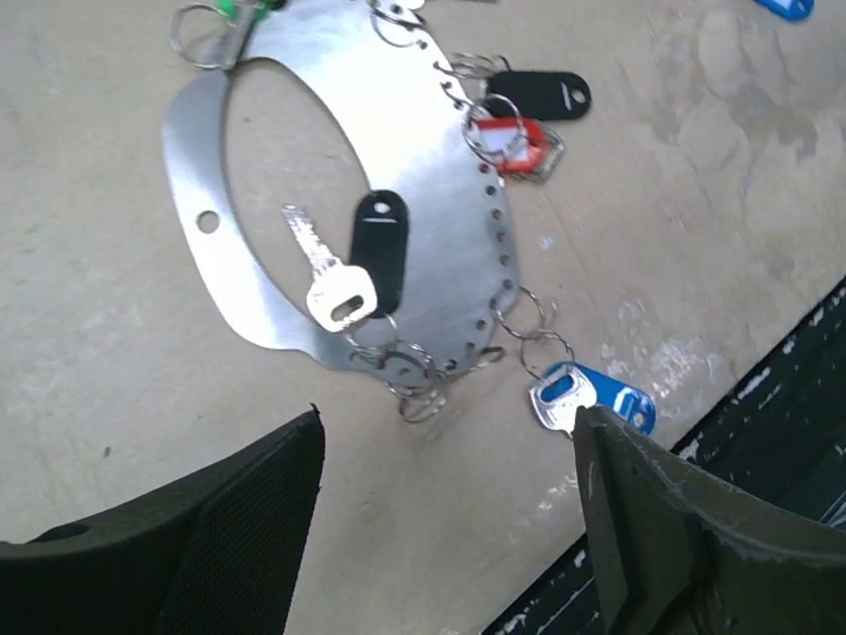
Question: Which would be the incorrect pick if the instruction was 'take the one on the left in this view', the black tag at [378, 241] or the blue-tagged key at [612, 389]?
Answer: the blue-tagged key

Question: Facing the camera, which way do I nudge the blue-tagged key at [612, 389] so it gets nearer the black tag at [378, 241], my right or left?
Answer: right

